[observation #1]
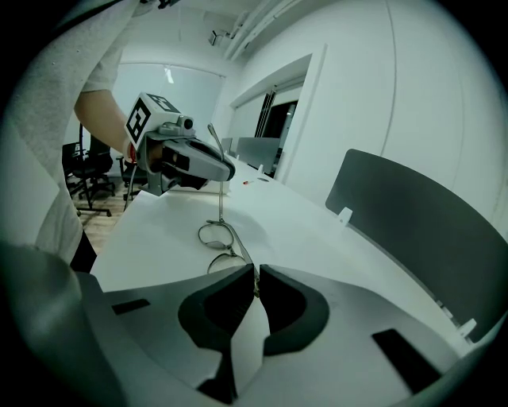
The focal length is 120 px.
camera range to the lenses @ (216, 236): 7.3 inches.
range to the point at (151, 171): 5.5 inches.
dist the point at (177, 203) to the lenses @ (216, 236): 5.1 inches.
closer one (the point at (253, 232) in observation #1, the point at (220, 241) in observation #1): The point at (220, 241) in observation #1.
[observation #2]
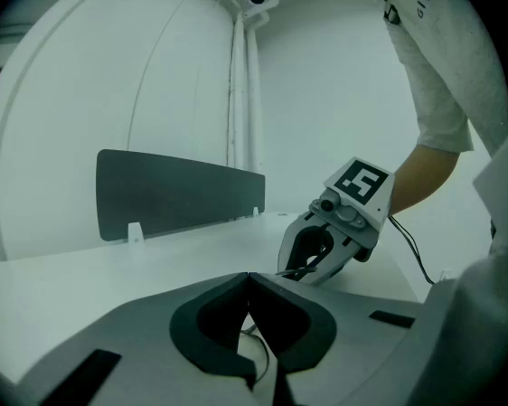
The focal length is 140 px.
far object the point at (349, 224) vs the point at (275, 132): The point at (275, 132).
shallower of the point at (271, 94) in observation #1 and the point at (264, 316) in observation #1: The point at (264, 316) in observation #1.
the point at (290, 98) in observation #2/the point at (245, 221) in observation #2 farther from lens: The point at (290, 98) in observation #2.
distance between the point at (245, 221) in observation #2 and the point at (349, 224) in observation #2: 22.3 inches.
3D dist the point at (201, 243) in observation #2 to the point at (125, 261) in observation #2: 7.6 inches.
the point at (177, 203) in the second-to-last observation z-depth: 9.2 inches.
